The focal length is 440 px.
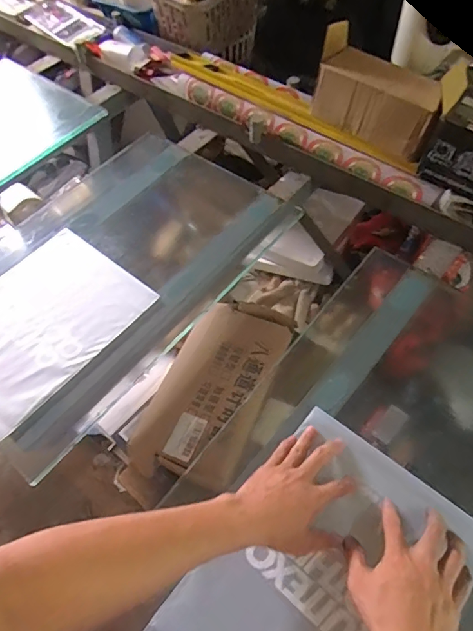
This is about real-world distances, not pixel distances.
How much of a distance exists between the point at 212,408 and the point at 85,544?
44.7 centimetres

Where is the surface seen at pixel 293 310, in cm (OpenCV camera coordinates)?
(15.0, -1.3, 115.4)

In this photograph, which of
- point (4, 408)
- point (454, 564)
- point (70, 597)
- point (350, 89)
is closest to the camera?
point (70, 597)

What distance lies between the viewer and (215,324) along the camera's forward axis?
0.908 metres

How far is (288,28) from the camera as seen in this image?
40.25 inches

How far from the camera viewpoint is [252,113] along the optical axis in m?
0.886

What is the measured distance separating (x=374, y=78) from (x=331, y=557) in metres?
0.739

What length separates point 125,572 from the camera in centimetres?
37.8

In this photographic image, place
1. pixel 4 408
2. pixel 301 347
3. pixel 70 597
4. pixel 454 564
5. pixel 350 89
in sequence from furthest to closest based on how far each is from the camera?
pixel 301 347
pixel 350 89
pixel 4 408
pixel 454 564
pixel 70 597

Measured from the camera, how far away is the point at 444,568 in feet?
1.503

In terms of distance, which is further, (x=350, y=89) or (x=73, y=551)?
(x=350, y=89)

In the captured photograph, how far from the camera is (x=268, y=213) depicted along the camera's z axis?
0.803 m

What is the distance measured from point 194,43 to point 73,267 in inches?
26.66

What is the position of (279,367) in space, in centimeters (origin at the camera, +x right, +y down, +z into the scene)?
(8.4, 10.1, 85.8)

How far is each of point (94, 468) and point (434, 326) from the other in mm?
1053

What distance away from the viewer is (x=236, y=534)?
17.55 inches

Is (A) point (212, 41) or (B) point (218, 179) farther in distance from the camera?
(A) point (212, 41)

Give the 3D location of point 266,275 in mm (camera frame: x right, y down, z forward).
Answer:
(85, -113, 1251)

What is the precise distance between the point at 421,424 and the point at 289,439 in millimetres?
821

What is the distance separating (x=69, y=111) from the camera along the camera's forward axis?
3.356ft

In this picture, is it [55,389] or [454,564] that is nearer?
[454,564]

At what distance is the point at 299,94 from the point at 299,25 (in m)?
0.261

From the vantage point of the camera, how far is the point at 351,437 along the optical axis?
572 millimetres
